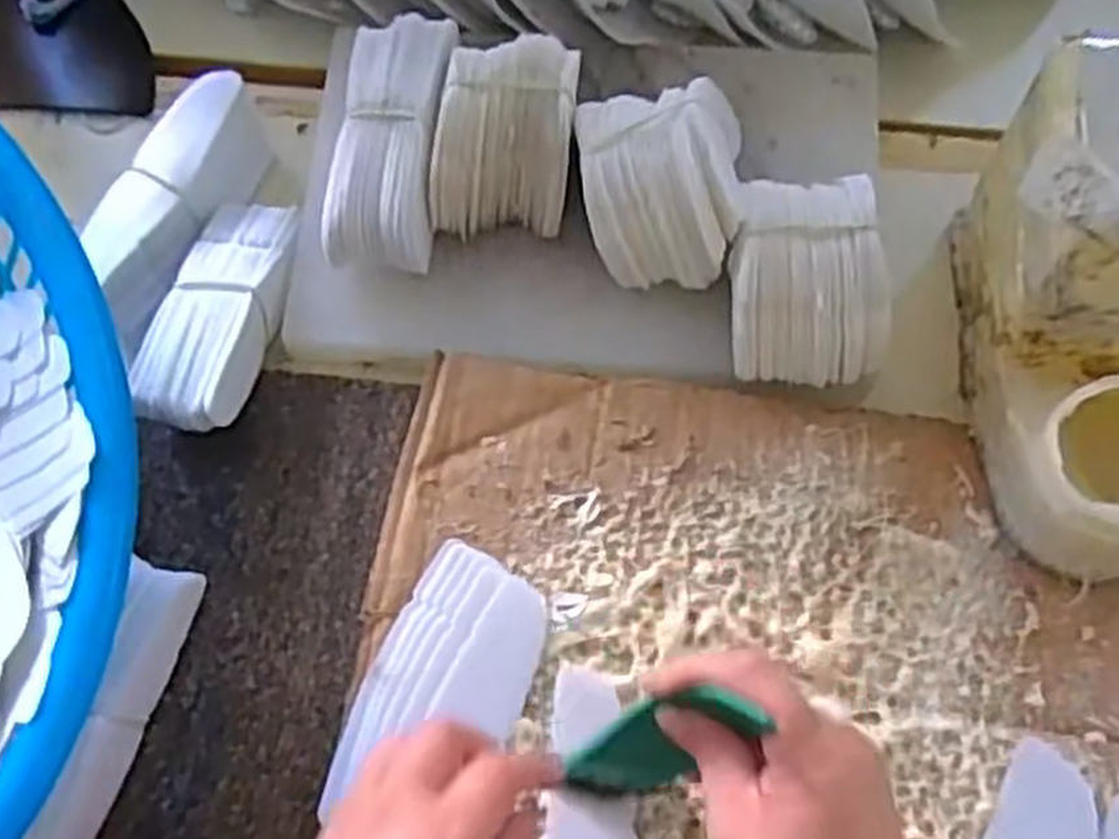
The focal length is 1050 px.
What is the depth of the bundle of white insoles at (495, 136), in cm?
52.5
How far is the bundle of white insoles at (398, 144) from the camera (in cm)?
53.8
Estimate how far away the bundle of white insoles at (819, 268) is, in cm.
49.9
